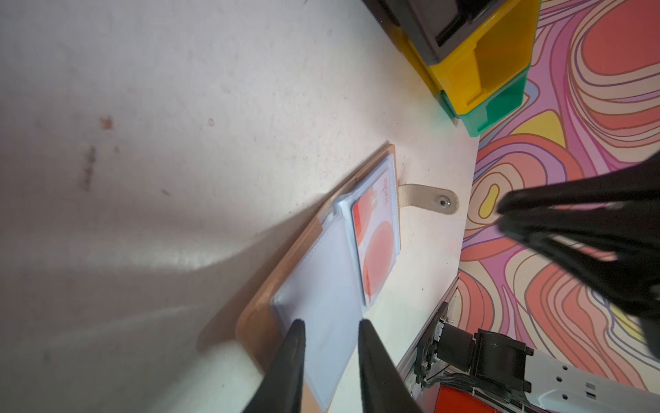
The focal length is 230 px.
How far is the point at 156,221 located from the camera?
0.221ft

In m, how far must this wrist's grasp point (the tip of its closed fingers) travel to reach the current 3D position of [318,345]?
0.032

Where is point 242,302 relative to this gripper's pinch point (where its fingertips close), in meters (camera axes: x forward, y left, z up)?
(0.003, 0.037, 0.012)

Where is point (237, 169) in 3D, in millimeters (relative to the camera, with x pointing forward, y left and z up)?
(84, 34, 12)

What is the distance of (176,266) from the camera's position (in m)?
0.074

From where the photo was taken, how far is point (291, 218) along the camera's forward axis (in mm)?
110

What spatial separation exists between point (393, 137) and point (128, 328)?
182 mm

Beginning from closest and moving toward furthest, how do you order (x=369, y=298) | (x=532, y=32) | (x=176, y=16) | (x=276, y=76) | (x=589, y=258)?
(x=176, y=16) < (x=276, y=76) < (x=589, y=258) < (x=369, y=298) < (x=532, y=32)

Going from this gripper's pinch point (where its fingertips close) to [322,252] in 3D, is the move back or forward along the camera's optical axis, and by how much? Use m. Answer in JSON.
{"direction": "forward", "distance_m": 0.020}

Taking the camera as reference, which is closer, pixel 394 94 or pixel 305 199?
pixel 305 199

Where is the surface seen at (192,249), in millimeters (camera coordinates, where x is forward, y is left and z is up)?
(77, 47, -15)

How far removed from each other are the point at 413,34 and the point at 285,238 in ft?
0.406

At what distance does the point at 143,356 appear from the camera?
71 millimetres

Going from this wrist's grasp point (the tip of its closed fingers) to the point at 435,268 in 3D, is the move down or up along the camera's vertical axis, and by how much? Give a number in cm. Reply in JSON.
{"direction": "down", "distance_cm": 5.6}

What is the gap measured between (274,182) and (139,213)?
46 mm

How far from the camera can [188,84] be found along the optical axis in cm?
6.8

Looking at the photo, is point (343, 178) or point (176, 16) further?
point (343, 178)

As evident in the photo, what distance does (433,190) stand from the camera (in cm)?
19.2

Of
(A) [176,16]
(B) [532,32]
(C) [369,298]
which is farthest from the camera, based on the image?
(B) [532,32]

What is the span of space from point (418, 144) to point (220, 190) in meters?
0.212

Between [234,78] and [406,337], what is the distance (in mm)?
349

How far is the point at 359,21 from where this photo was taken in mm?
128

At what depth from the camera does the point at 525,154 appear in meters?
0.615

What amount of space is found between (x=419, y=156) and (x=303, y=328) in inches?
8.38

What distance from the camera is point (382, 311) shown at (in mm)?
231

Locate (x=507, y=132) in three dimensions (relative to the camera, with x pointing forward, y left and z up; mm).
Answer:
(639, -489, 182)
